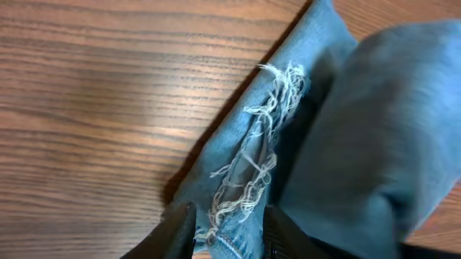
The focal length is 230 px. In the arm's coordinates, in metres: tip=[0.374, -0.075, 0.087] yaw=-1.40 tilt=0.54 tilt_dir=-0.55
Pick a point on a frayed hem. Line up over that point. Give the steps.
Frayed hem: pixel (252, 173)
Going straight down, the gripper lands at: (189, 170)
Offset right in the image: about 0.041 m
Offset up in the image: about -0.001 m
Image right, in the arm's axes = (cos(yaw), sin(yaw)) = (cos(-1.40), sin(-1.40)) = (0.170, -0.985)
Image up, in the arm's axes = (-sin(yaw), cos(yaw)) = (0.985, 0.170)
Move = offset right * image right + offset up * image up = 0.041 * (0.170, -0.985) + (-0.001) * (0.985, 0.170) = (0.006, -0.041) m
Target = tip + move = (0.374, -0.075) + (0.006, -0.041) = (0.380, -0.116) m
Length of the move = sqrt(0.006^2 + (-0.041)^2) = 0.041 m
Already lined up (within 0.02 m)? 0.041 >= 0.02, so no
